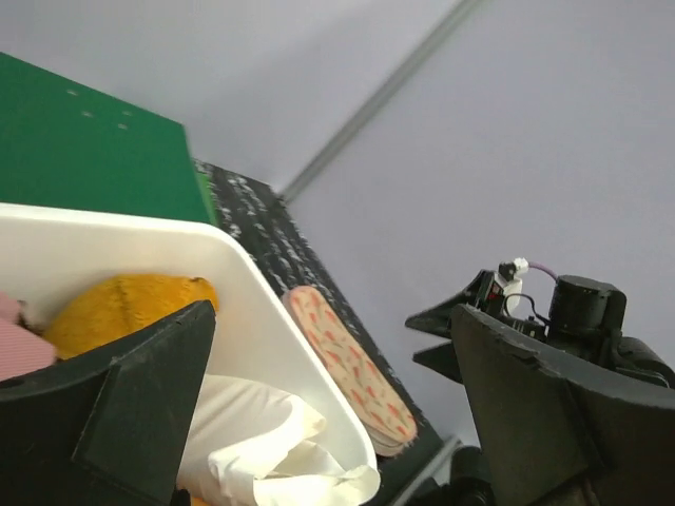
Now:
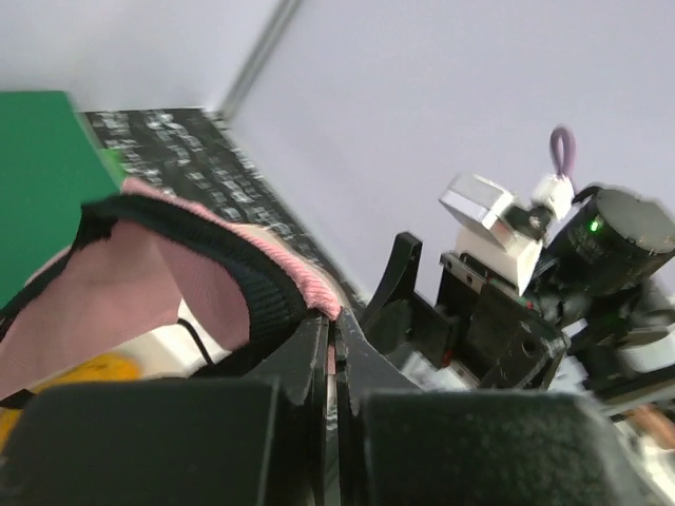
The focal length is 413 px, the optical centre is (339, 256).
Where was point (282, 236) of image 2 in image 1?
[326, 297]
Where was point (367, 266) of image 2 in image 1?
[400, 350]
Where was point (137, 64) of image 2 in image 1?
[236, 128]
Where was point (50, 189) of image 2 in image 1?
[153, 179]
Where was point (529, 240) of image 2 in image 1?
moved
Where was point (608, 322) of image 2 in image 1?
moved
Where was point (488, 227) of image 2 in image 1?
moved
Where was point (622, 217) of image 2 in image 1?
moved
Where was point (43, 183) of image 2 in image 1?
[149, 174]
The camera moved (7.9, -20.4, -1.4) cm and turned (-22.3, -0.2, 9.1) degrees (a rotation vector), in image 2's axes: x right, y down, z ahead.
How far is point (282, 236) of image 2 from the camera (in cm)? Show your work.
Same point in image 1: (326, 297)
Lens distortion: small
With the camera's turn undone = (326, 297) rotated by (22.3, 0.2, -9.1) degrees = (321, 135)
Disparity in y = 135 - 236 = -101 px
Pixels from centre = 135 - 256 = -121 px
Depth = (focal length × move down - pixels from centre × move ahead) / disparity = (413 × (-20.4) - (-121) × (-1.4)) / (-101) = (-8425.2 - 169.4) / (-101) = -8594.6 / (-101) = 85.1 cm
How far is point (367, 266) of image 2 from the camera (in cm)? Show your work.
Same point in image 1: (400, 350)
Lens distortion: small
With the camera's turn undone = (400, 350) rotated by (22.3, 0.2, -9.1) degrees = (402, 177)
Disparity in y = 177 - 266 = -89 px
Pixels from centre = 177 - 256 = -79 px
Depth = (focal length × move down - pixels from centre × move ahead) / disparity = (413 × (-20.4) - (-79) × (-1.4)) / (-89) = (-8425.2 - 110.6) / (-89) = -8535.8 / (-89) = 95.9 cm
